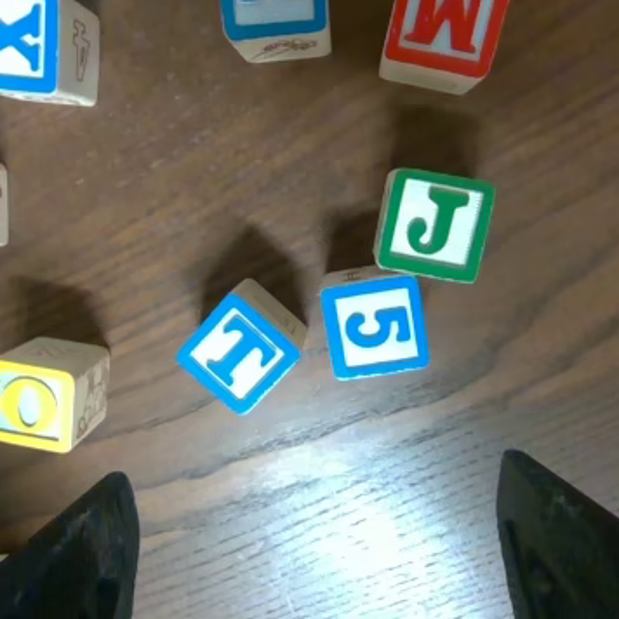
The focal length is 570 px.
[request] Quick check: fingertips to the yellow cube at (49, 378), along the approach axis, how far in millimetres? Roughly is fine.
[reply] About 88mm.
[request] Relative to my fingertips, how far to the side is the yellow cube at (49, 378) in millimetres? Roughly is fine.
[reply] Left: 84mm.
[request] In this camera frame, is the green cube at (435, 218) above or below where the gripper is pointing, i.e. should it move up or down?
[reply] Up.
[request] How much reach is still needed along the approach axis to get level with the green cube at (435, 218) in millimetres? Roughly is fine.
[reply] About 90mm.
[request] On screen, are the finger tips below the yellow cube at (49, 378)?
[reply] Yes.
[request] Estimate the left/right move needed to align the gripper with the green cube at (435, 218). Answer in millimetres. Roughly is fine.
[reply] Right: 39mm.
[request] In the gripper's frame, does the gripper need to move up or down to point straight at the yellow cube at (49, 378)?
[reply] Down.
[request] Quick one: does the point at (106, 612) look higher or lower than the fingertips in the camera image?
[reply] Lower.
